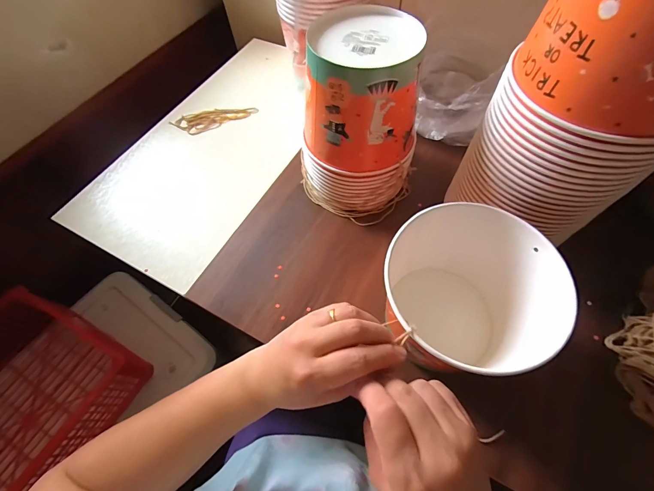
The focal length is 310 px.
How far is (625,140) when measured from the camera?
9.98 inches

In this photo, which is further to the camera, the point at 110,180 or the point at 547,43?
the point at 110,180

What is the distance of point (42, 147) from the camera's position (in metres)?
0.638

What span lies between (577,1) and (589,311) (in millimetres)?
348

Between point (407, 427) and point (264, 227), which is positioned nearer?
point (407, 427)

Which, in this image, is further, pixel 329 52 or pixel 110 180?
pixel 110 180

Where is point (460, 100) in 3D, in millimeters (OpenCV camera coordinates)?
(186, -202, 432)

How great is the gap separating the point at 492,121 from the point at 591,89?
12.1 centimetres

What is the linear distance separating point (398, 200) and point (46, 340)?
909 millimetres

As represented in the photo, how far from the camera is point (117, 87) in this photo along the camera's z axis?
2.462 ft

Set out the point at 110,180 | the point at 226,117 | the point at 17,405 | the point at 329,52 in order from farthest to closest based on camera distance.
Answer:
the point at 17,405 → the point at 226,117 → the point at 110,180 → the point at 329,52

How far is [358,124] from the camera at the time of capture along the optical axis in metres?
0.364

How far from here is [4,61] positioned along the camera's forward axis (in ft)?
2.017

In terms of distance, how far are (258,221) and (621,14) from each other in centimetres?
42.3

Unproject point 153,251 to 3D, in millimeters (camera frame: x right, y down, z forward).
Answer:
(-261, 9, 468)

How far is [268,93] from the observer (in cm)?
65.8

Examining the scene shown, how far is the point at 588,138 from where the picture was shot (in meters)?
0.264

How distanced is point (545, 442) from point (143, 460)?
1.290ft

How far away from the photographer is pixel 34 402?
733 mm

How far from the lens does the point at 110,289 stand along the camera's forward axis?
0.871 metres

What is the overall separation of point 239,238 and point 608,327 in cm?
50.2

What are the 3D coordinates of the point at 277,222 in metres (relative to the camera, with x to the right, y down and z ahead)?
(-0.076, -0.035, 0.478)

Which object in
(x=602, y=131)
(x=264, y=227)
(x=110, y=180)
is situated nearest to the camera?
(x=602, y=131)
